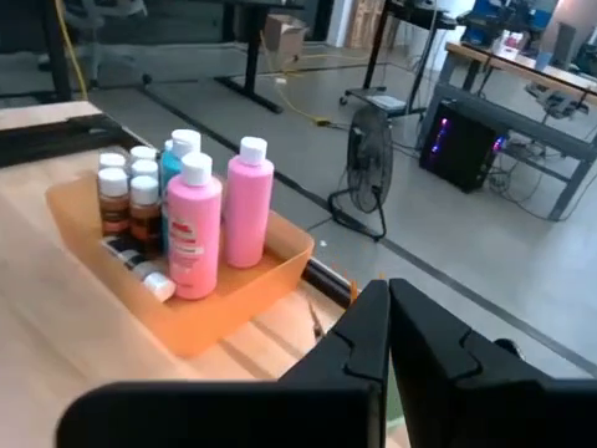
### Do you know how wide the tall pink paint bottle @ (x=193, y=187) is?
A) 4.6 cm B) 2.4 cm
A)

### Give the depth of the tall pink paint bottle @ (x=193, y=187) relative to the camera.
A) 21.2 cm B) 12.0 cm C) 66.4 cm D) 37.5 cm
D)

